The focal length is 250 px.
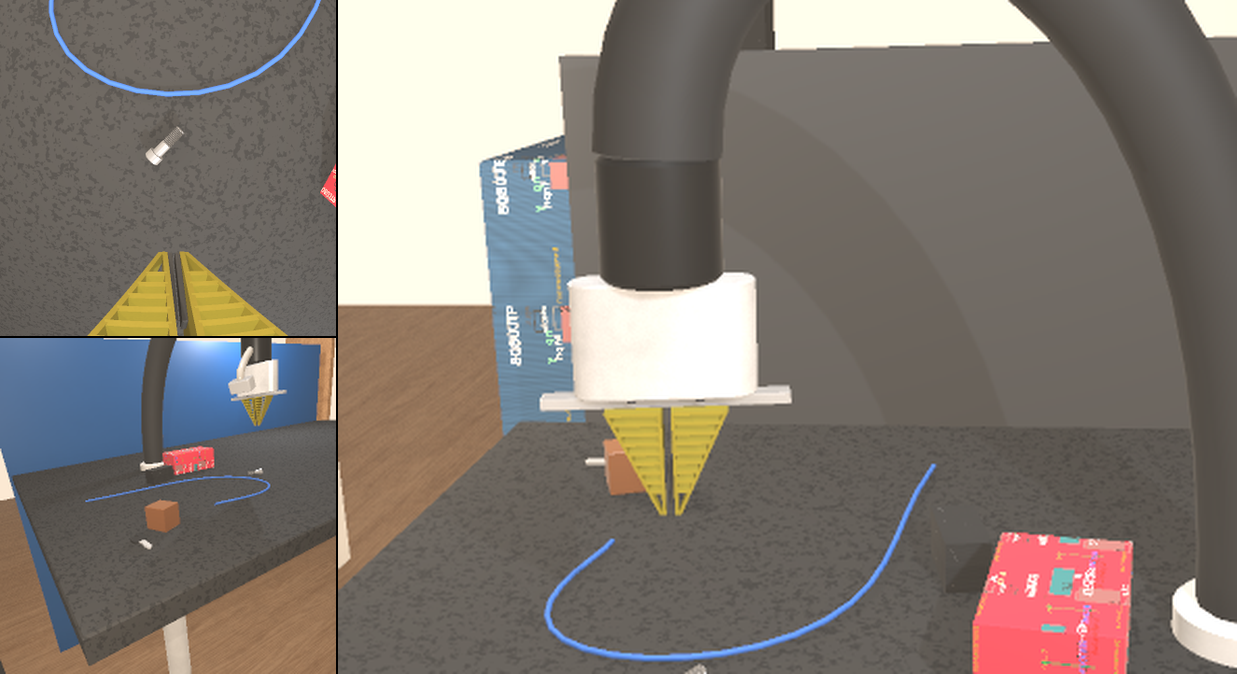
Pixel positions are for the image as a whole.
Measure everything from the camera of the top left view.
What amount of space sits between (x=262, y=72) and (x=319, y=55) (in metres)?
0.058

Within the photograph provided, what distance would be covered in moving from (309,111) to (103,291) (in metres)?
0.274

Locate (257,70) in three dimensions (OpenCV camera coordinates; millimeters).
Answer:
(68, -72, 168)

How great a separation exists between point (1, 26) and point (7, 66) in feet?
0.116

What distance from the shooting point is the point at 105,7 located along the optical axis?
0.148 m

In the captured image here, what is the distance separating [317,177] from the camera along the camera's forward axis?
207 mm

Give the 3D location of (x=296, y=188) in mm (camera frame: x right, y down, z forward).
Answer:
(119, 18, 210)

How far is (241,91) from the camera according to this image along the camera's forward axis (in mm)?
177

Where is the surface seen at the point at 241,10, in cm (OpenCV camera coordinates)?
(5.6, -11.4, 15.3)

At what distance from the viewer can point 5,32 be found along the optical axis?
14.7cm

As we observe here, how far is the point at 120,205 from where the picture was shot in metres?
0.208

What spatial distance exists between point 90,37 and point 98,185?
11.7cm

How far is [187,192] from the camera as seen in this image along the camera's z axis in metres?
0.206

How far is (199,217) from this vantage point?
0.215 meters

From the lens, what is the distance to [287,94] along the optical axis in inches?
7.01

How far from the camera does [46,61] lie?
0.524 feet
